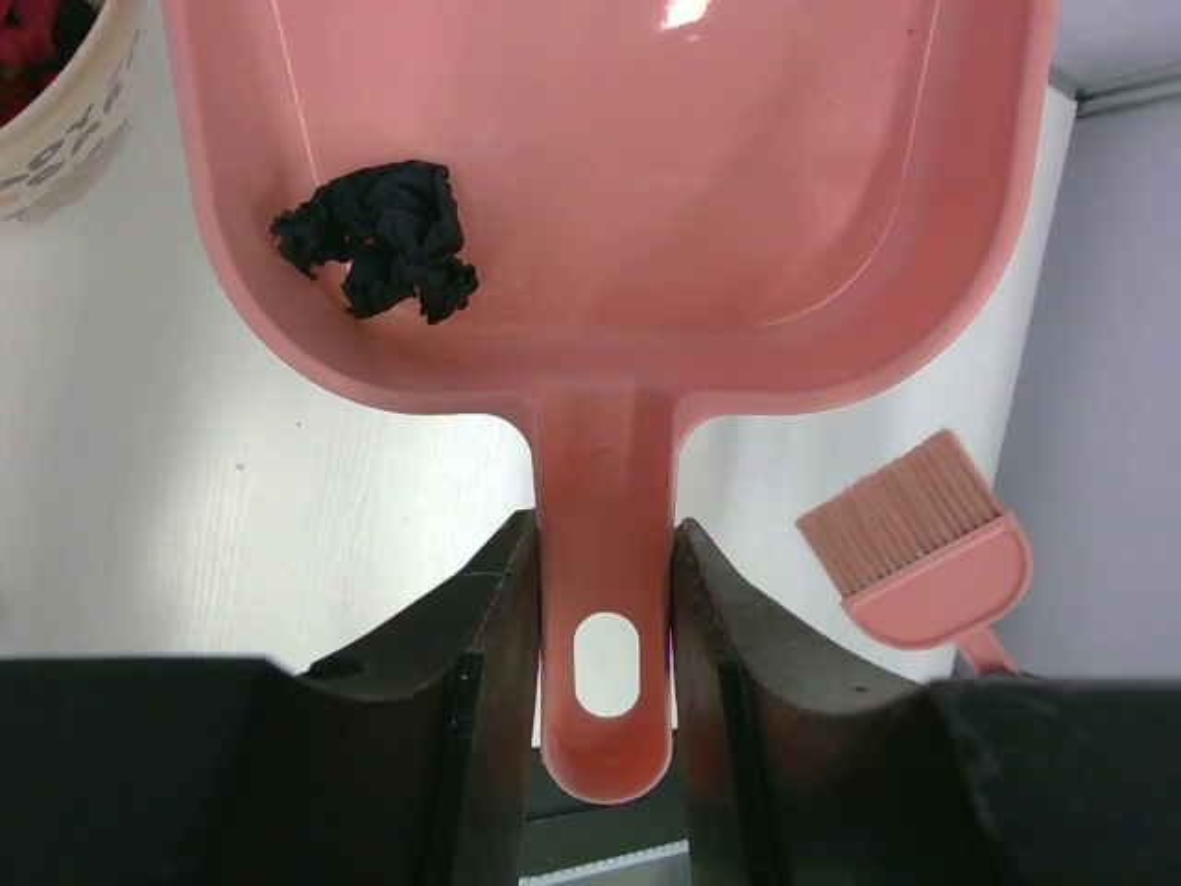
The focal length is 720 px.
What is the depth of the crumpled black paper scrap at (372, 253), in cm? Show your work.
Actual span ≈ 3.2 cm
Endpoints: (302, 273), (462, 229)
Apparent span = √((462 − 302)² + (273 − 229)²) = 166 px
Depth = focal length × actual span / apparent span = 720 × 3.2 / 166 = 13.9 cm
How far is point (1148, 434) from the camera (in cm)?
77.4
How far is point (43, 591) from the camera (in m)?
0.41
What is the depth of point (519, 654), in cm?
10.0
